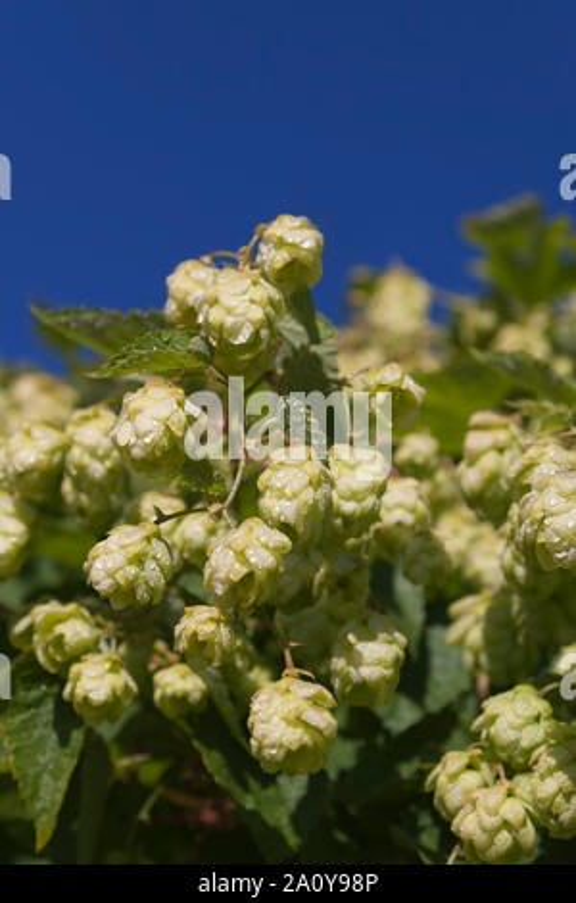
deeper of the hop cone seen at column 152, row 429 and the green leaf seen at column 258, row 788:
the green leaf
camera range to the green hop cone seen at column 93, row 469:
452 mm
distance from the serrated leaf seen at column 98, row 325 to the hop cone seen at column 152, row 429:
113 mm
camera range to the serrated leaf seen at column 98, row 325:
487 mm
